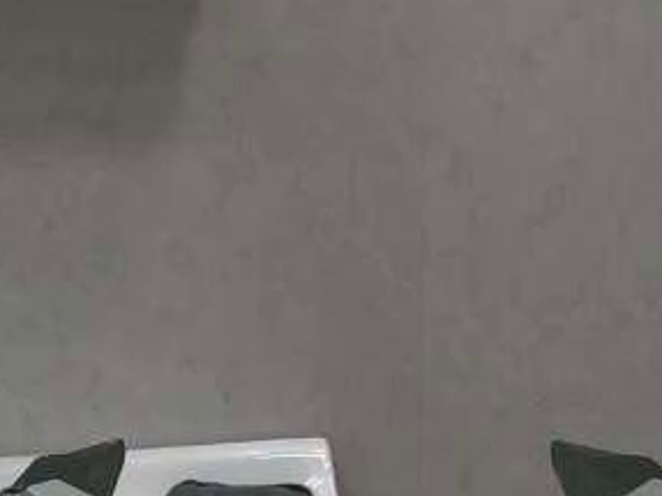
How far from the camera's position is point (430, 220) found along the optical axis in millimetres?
690

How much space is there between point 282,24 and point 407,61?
94 millimetres

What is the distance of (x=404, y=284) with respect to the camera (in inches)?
27.54

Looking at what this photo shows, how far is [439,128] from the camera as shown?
673mm

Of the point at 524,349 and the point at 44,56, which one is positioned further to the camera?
the point at 524,349

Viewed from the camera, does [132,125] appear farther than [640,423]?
No

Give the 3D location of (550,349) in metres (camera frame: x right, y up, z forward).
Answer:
(0.175, -0.082, 0.732)

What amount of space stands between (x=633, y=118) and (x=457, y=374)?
240mm

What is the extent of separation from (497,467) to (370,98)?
32.4 cm

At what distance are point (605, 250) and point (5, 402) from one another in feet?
1.564

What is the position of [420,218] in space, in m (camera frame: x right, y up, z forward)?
(0.067, 0.023, 0.688)

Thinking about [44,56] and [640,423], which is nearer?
[44,56]

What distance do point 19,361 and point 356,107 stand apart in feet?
1.024

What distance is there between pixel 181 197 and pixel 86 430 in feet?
0.644

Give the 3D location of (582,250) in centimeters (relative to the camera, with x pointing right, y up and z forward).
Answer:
(19.6, -0.2, 71.4)

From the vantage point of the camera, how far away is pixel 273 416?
0.707 meters

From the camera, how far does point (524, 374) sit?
73.4cm

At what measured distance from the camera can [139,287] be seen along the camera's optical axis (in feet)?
2.178

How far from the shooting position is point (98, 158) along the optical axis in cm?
63.7

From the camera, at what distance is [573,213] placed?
2.315ft

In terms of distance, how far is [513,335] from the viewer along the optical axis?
0.724m
